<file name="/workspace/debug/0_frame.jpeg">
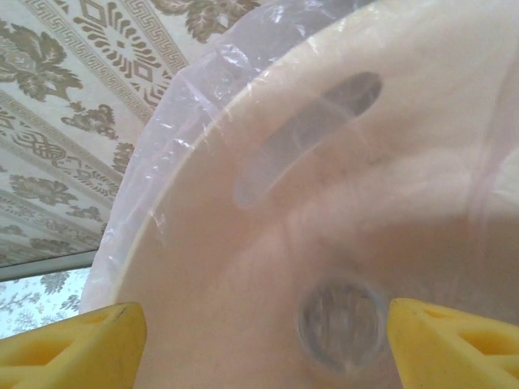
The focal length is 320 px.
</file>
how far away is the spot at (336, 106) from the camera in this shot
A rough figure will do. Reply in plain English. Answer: Approximately 6 in.
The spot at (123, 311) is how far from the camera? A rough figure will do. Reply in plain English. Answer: 3 in, roughly.
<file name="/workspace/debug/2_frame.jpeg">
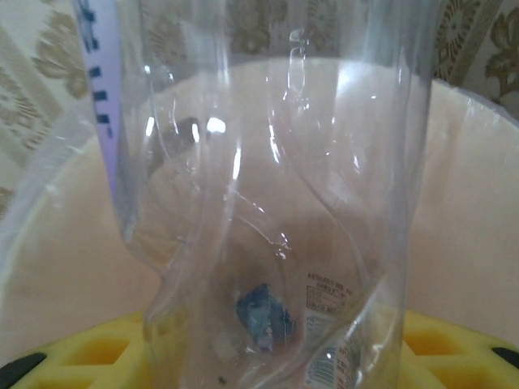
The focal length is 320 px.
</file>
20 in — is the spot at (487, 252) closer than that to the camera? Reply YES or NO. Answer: YES
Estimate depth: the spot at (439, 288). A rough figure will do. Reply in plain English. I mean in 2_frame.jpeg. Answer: It's 9 in away.
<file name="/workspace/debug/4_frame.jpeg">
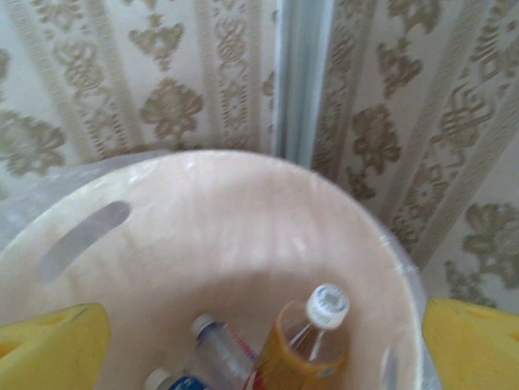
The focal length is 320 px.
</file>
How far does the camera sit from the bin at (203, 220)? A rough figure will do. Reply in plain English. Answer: 13 in from the camera.
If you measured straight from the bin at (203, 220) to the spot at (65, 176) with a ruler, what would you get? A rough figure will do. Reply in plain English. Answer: I get 5 in.
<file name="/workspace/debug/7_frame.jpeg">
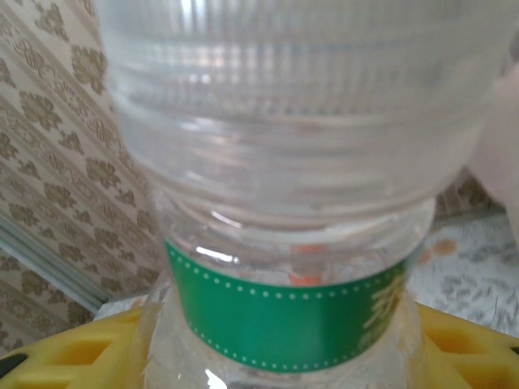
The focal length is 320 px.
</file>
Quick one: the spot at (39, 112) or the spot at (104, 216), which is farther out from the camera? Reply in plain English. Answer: Probably the spot at (104, 216).
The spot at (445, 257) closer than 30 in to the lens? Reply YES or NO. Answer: YES
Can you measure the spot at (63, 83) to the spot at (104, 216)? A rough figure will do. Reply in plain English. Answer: The distance is about 11 in.
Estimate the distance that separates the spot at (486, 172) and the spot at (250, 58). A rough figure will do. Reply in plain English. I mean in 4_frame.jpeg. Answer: Straight line: 10 in.
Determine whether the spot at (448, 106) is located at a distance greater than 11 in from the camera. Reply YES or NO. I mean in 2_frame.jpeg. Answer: NO
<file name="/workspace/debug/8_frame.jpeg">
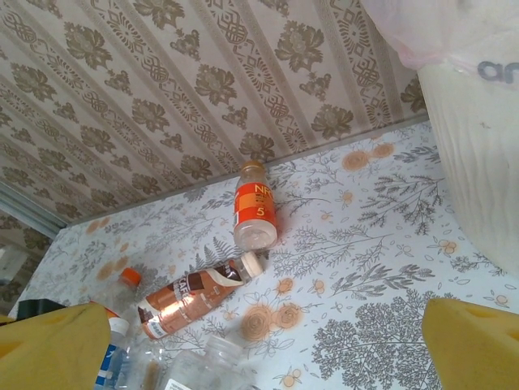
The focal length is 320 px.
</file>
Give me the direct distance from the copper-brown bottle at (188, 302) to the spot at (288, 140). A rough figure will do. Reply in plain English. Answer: About 12 in apart.
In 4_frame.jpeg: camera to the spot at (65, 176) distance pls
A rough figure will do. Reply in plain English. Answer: Looks like 9 in.
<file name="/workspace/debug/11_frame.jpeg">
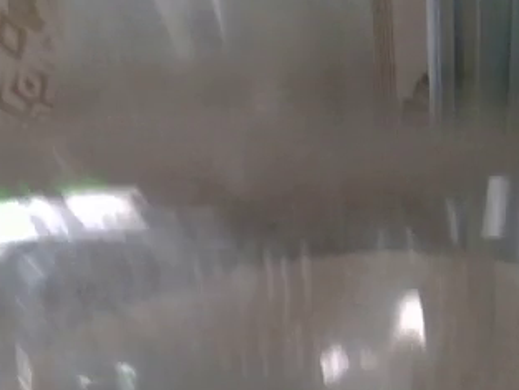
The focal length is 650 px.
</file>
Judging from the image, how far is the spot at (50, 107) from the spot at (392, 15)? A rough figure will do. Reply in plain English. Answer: About 7 in apart.
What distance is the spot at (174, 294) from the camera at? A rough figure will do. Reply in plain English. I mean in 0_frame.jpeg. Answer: 5 in, roughly.
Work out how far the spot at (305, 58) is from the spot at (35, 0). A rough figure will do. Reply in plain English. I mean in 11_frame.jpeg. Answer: Close to 5 in.
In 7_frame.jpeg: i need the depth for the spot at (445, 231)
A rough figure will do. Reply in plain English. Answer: Somewhere near 18 in.
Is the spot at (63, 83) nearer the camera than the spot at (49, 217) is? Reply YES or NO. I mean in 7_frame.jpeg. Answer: YES
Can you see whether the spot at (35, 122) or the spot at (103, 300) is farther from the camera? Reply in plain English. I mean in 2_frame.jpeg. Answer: The spot at (35, 122), it's more distant.
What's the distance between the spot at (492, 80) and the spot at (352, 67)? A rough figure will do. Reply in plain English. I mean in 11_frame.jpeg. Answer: Roughly 3 in in a straight line.
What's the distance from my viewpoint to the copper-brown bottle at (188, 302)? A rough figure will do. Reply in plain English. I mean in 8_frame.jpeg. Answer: Its depth is about 15 in.
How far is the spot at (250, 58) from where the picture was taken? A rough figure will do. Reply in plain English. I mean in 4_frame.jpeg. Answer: It's 13 in away.
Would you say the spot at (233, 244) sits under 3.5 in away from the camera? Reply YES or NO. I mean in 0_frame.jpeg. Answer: NO
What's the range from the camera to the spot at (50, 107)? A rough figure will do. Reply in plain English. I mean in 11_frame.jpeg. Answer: Estimated at 11 in.
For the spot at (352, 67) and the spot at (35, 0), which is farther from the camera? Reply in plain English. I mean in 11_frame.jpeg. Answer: The spot at (352, 67) is deeper.
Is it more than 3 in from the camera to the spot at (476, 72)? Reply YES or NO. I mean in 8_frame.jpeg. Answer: YES
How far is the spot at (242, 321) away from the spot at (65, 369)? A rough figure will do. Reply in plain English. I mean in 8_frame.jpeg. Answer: Best guess: 13 in.
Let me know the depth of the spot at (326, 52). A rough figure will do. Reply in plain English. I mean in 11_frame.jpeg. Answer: It's roughly 13 in from the lens.
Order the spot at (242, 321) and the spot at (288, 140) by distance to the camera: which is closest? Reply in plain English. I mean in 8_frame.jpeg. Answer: That would be the spot at (242, 321).
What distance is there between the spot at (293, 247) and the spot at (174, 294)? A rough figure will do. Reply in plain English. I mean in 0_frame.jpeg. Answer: They're about 3 in apart.
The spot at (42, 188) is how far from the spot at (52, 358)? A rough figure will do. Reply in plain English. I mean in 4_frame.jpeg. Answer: Roughly 8 in.
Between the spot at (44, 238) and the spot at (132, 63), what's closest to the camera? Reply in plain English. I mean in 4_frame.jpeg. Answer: That would be the spot at (44, 238).
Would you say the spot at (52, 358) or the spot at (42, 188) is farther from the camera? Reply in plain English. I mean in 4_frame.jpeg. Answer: The spot at (42, 188) is the farther one.
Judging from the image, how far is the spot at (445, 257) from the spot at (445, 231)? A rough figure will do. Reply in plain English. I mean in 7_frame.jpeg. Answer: About 2 in apart.
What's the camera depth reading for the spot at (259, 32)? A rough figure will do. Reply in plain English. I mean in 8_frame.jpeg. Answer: Somewhere near 17 in.
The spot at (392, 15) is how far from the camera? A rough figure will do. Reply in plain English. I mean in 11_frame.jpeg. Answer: Approximately 13 in.
